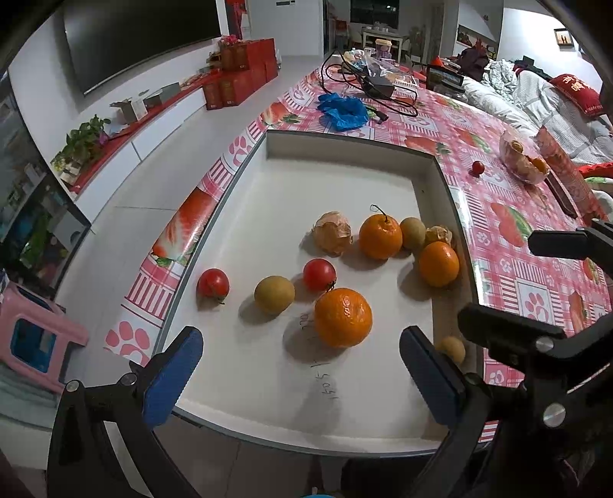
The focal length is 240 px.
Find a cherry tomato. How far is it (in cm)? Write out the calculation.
Pixel: (318, 272)
Endpoints: (302, 275), (336, 275)
Apparent size = 336 - 302 = 34 px
Physical size ≈ 2.3 cm
Depth = focal length × physical size / apparent size = 240 × 2.3 / 34 = 16.2 cm
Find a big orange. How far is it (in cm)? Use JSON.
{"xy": [343, 315], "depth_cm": 13.1}
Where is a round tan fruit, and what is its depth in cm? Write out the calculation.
Pixel: (275, 293)
Endpoints: (260, 308), (288, 280)
Apparent size = √((288 - 260)² + (308 - 280)²) = 40 px
Physical size ≈ 2.7 cm
Depth = focal length × physical size / apparent size = 240 × 2.7 / 40 = 16.2 cm
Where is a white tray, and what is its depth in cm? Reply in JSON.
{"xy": [264, 381], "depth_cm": 14.1}
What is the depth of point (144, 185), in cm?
114.3
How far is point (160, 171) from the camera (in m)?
1.203
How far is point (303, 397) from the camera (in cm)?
13.5
